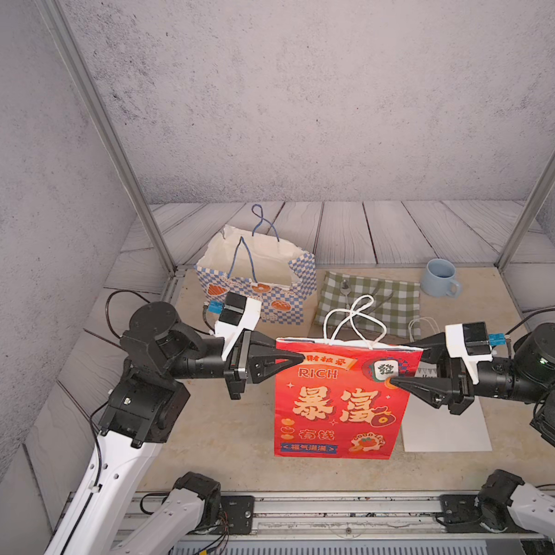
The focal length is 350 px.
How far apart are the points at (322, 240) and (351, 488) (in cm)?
74.3
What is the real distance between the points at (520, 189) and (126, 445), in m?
1.158
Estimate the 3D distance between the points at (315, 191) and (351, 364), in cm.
68.5
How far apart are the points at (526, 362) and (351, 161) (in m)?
0.731
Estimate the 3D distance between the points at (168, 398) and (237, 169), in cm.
74.1
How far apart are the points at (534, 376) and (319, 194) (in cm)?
79.7
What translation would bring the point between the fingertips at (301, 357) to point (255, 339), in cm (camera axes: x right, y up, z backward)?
-6.4, 2.8, 1.3
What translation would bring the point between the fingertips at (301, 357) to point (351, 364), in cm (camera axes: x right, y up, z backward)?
7.2, -1.1, -0.7
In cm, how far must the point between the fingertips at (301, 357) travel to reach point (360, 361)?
8.6
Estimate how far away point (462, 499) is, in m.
0.765
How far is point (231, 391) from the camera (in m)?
0.469
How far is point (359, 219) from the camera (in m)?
1.128
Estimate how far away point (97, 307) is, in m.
0.857
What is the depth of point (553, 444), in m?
0.434
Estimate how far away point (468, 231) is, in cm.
116.8
